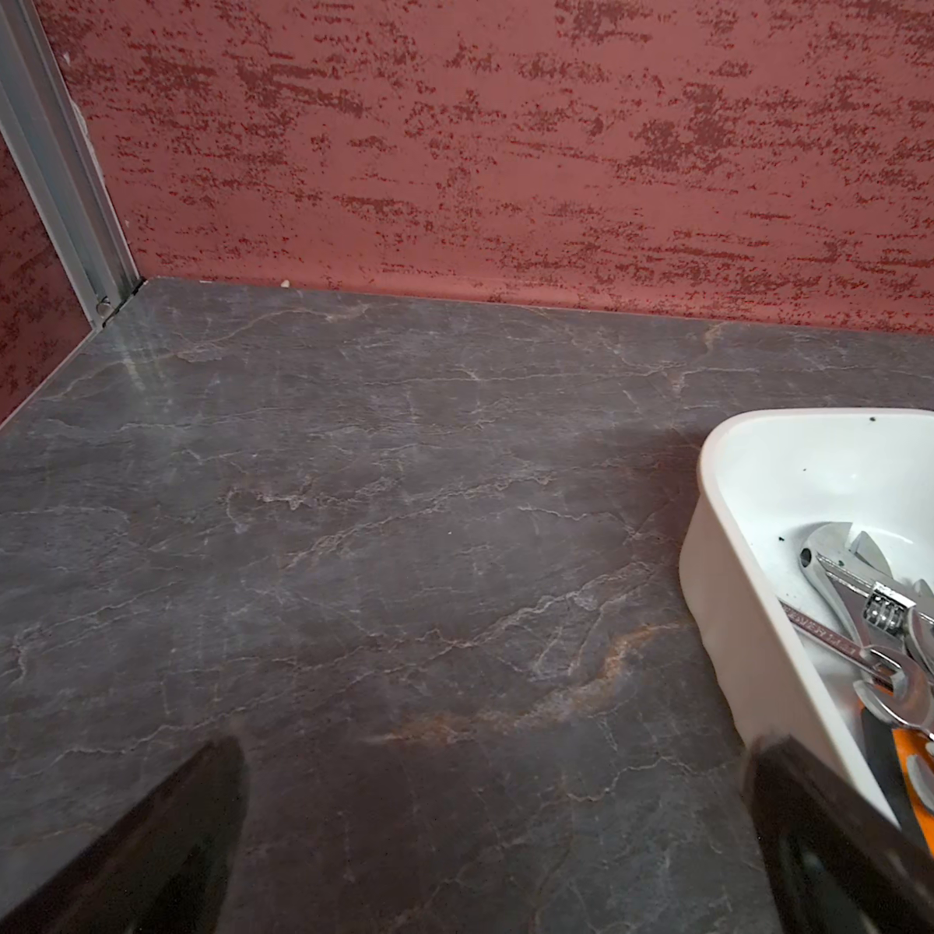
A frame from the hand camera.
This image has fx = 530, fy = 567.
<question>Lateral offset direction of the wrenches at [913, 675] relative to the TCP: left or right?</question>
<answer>Right</answer>
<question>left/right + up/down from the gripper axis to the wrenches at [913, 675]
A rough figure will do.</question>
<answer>Right by 16 cm, down by 7 cm</answer>
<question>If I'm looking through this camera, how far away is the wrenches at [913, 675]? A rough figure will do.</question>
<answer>20 cm</answer>
